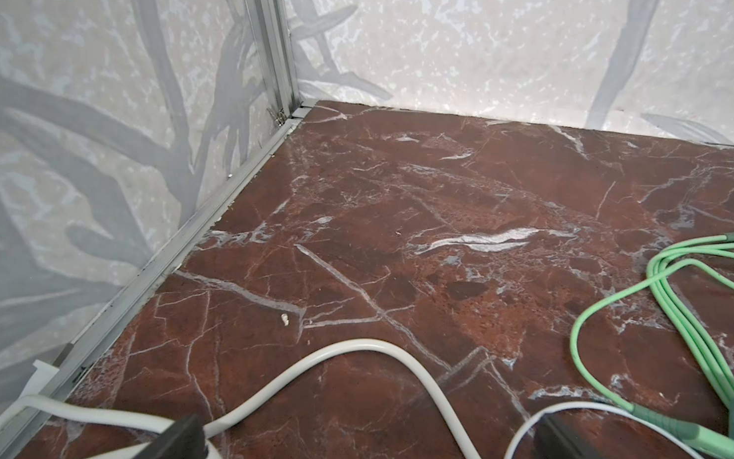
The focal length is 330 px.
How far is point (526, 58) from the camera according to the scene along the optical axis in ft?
1.241

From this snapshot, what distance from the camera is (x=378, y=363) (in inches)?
7.59

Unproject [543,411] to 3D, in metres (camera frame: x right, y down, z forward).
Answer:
(0.090, 0.087, 0.167)

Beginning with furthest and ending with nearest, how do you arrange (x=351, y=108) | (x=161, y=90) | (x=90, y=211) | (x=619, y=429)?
1. (x=351, y=108)
2. (x=161, y=90)
3. (x=90, y=211)
4. (x=619, y=429)

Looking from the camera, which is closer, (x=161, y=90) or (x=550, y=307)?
(x=550, y=307)

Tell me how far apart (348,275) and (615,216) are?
221 mm

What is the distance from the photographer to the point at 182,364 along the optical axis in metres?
0.197

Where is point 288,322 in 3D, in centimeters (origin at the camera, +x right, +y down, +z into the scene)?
(-5.0, 5.6, 21.4)

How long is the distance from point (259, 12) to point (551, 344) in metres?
0.436

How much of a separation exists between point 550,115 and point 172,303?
431mm

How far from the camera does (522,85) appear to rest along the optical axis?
0.395 m

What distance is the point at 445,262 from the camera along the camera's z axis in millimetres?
244

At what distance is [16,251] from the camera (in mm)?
226

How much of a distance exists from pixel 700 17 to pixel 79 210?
0.564 m

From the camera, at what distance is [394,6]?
0.386m

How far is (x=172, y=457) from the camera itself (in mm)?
78

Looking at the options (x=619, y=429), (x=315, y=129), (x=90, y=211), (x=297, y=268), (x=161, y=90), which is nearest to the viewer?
(x=619, y=429)

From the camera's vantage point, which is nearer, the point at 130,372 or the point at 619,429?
the point at 619,429

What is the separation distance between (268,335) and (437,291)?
0.371ft

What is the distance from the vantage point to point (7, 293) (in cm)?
22.4

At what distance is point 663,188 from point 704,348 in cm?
15.9

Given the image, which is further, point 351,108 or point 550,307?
point 351,108

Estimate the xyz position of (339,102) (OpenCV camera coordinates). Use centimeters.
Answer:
(-3.7, -16.5, 47.5)
